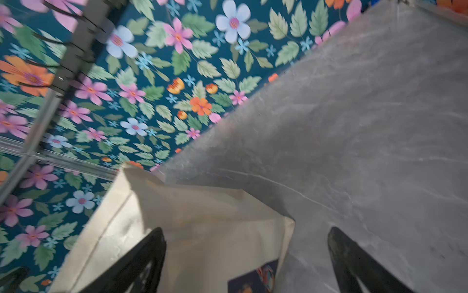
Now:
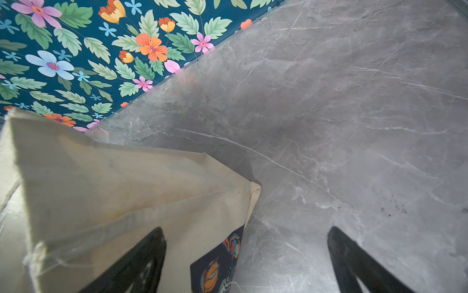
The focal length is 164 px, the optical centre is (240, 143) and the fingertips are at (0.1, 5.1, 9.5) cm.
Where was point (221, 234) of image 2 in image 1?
[255, 261]
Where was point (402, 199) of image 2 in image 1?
[455, 238]
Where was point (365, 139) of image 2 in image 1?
[398, 171]
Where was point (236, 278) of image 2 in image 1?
out of view
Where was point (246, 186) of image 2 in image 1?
[279, 219]
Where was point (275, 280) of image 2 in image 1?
out of view
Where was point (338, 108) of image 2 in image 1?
[364, 141]
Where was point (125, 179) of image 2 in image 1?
[184, 204]
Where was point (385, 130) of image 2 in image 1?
[419, 161]
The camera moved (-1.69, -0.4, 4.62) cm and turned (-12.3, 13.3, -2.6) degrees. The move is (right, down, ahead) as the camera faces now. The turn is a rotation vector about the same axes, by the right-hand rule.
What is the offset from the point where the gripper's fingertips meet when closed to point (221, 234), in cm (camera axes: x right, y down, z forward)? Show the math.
Same point in image 1: (255, 261)
Lens distortion: small, but non-square pixels can throw off triangulation
Depth ≈ 20.6 cm
Right of the camera ≈ -2.3 cm
Down from the camera ≈ 10.7 cm
Offset = (right, down, depth) − fingertips = (-2.3, 10.7, 20.6) − (0.1, 5.1, 9.5) = (-2.4, 5.6, 11.1) cm
Between the fingers? no
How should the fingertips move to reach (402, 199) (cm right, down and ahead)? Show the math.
Same point in image 1: (455, 238)
Lens distortion: small
With the camera's turn undone = (455, 238) rotated by (12.3, -13.3, 2.6) degrees = (361, 188)
Shift in x = 361 − 402 = -41 px
Pixels from centre = 361 − 240 = 121 px
Depth = (focal length × move right − pixels from centre × move ahead) ÷ shift = (164 × (-1.69) − 121 × 4.62) ÷ (-41) = (-277.16 − 559.02) ÷ (-41) = -836.18 ÷ (-41) = 20.4 cm
Right of the camera ≈ 20.2 cm
Down from the camera ≈ 6.6 cm
Offset = (right, down, depth) − fingertips = (20.2, 6.6, 20.4) − (0.1, 5.1, 9.5) = (20.1, 1.5, 10.9) cm
Between the fingers? no
